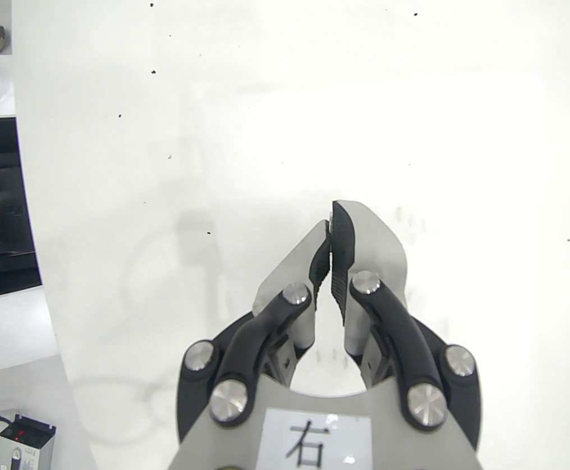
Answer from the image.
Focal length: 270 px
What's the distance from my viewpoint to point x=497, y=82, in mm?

Roughly 161 millimeters

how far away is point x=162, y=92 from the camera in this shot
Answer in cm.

Roughly 16.7 centimeters

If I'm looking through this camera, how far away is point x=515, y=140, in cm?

Roughly 16.5 centimeters

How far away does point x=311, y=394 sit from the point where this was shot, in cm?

Roughly 17.8 centimeters

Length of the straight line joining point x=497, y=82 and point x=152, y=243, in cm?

Roughly 25.6 centimeters

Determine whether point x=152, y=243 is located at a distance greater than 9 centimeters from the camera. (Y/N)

Y

